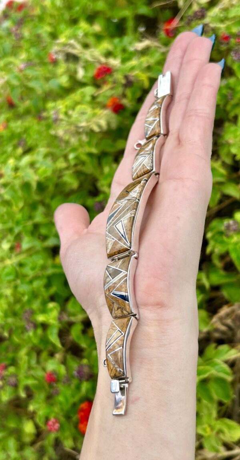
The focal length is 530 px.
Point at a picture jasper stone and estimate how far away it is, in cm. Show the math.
Pixel: (123, 217)
Edge pixels: (111, 256), (149, 173)
Apparent span = √((149 − 111)² + (256 − 173)²) = 91 px
True span ≈ 4.0 cm
Depth = focal length × true span / apparent span = 530 × 4.0 / 91 = 23.3 cm
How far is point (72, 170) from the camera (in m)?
0.315
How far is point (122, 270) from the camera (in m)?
0.223
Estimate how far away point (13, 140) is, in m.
0.339
